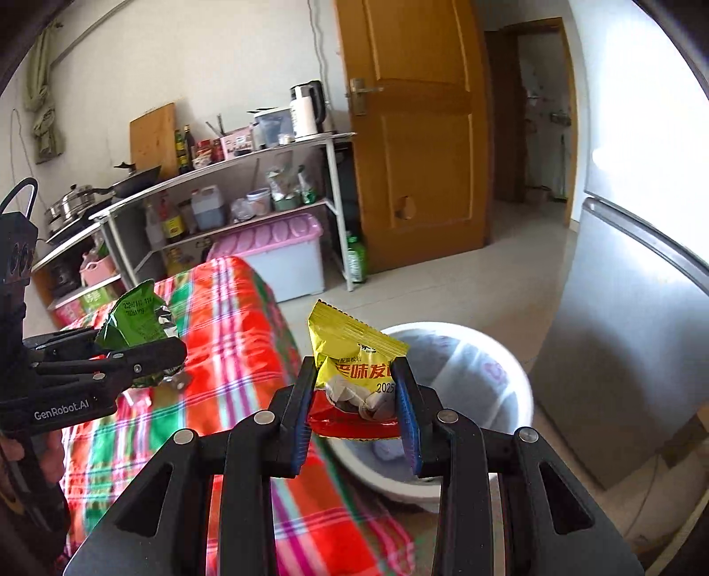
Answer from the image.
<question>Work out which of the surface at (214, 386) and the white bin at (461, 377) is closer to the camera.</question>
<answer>the surface at (214, 386)</answer>
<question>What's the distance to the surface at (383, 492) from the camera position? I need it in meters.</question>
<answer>0.20 m</answer>
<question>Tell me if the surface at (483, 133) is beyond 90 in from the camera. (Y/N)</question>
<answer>N</answer>
